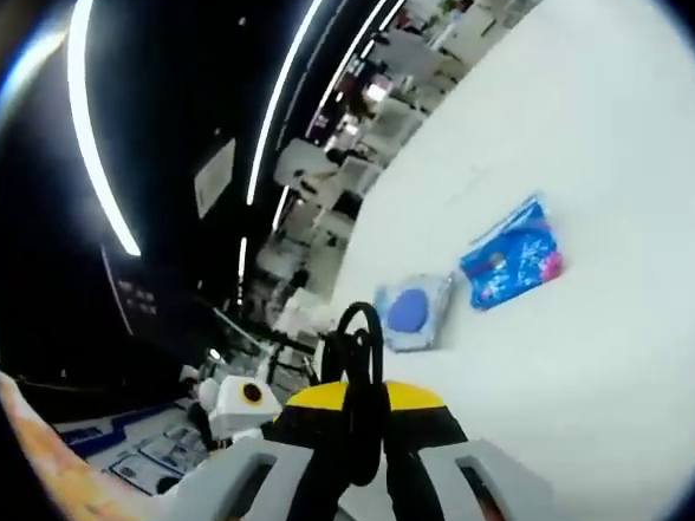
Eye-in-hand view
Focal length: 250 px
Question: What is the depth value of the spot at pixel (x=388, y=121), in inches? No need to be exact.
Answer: 85 inches

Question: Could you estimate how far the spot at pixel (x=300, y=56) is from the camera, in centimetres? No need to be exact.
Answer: 340 centimetres

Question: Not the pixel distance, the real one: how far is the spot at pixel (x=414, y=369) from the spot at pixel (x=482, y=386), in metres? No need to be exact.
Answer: 0.13 metres

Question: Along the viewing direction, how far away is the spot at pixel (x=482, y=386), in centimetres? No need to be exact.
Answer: 20 centimetres

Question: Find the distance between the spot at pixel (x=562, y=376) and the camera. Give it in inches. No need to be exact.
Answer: 5 inches

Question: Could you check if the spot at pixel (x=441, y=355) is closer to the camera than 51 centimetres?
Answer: yep

